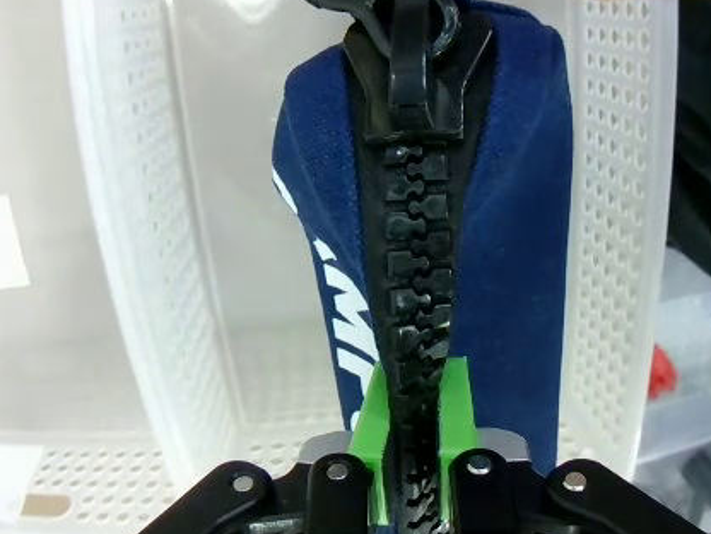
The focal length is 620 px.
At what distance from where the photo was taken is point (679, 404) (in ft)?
4.597

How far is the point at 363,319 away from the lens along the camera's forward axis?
137mm

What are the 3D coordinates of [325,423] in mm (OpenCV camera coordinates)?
(-17, 87, 339)

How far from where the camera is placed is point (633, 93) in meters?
0.223

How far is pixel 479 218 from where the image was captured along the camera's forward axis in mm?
129

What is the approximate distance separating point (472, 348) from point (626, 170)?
14.4 cm

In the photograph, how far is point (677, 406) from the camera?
54.98 inches

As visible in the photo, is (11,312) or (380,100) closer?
(380,100)

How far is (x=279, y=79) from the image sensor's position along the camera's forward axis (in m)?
0.267

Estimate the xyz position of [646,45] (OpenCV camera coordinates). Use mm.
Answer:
(111, -84, 209)

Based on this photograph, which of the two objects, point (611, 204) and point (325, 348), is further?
point (325, 348)

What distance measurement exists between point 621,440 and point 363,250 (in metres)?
0.219

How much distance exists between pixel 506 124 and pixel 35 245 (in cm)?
26.2

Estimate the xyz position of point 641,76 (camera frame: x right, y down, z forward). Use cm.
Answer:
(11.1, -7.3, 21.5)

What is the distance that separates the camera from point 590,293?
29.4 centimetres

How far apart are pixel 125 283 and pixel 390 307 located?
14.0 cm

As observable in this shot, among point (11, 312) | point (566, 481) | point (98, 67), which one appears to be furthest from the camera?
point (11, 312)

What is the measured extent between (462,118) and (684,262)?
1431 mm

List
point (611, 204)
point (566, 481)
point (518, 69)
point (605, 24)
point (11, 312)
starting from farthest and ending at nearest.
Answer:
point (11, 312), point (611, 204), point (605, 24), point (518, 69), point (566, 481)

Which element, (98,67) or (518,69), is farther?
(98,67)

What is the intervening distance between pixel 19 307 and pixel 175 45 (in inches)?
6.56

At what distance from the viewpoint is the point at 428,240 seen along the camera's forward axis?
0.117 m

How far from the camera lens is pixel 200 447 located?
0.908 ft
